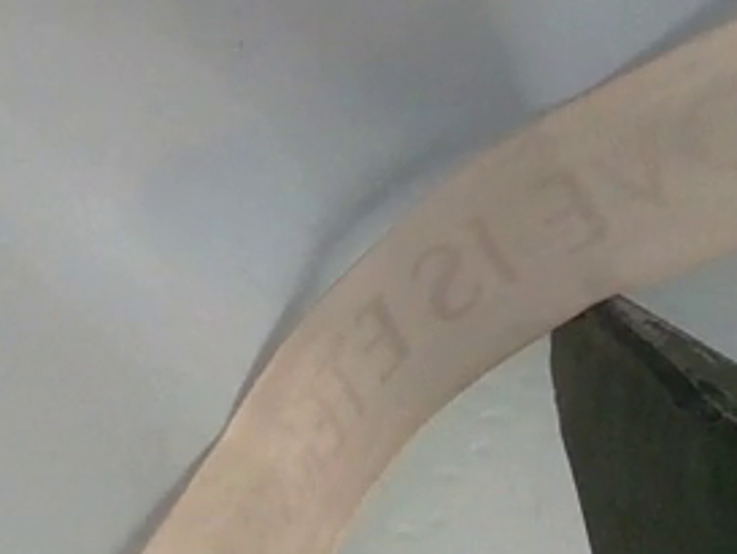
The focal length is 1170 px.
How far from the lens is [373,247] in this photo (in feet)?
0.516

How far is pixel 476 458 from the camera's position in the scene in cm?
16.8

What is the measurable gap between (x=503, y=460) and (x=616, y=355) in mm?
45

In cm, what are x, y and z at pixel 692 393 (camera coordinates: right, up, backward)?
(2.9, -1.0, -10.8)

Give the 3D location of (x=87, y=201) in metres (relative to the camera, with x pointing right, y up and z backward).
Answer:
(-0.040, 0.011, -0.163)

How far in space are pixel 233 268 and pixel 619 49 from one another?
2.36 inches

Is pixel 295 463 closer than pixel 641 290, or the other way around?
pixel 641 290

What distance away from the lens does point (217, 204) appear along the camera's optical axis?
15.9cm

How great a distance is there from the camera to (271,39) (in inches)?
5.80

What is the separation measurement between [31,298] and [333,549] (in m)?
0.059

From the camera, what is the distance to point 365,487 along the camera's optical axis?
174 millimetres

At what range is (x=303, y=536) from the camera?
0.180m

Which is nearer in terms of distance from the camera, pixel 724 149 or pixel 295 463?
pixel 724 149

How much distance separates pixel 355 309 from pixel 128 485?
5.0 centimetres

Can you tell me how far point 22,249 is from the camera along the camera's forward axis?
0.553 ft

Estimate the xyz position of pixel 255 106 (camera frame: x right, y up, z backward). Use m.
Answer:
(-0.015, 0.023, -0.152)

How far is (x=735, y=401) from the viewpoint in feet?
0.347

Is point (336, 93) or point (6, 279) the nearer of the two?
point (336, 93)

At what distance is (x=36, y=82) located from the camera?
156mm

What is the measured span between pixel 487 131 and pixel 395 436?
4.8 centimetres
